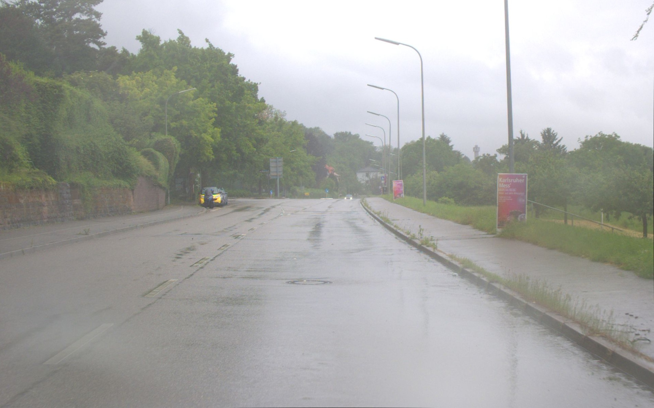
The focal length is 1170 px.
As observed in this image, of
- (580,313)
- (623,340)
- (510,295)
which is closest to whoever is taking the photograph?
(623,340)

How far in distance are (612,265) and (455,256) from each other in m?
4.59

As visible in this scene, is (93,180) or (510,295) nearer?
(510,295)

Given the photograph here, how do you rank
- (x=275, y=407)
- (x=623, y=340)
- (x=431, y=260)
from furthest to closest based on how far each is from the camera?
(x=431, y=260)
(x=623, y=340)
(x=275, y=407)

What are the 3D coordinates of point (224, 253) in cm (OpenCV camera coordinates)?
(-227, 120, 2629)

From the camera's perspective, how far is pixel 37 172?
3959 cm

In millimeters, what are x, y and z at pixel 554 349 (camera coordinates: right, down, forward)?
(2169, 1410, 11043)

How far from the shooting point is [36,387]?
28.9 feet

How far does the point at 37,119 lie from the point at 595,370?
3891 centimetres

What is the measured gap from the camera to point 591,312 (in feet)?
39.0

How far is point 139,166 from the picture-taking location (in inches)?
2310

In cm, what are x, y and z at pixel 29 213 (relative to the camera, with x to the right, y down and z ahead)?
(-954, 42, 3771)

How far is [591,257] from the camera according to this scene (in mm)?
21283

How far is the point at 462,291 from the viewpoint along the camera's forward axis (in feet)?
56.6

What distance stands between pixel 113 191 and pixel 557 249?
1245 inches

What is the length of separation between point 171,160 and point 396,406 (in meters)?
63.6

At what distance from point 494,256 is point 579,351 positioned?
39.0ft

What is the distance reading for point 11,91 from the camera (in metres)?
44.5

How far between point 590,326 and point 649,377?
2621 millimetres

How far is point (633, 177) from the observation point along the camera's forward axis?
214ft

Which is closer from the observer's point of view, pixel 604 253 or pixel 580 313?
pixel 580 313

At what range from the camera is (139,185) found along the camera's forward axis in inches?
2287

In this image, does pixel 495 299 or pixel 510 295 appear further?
pixel 495 299
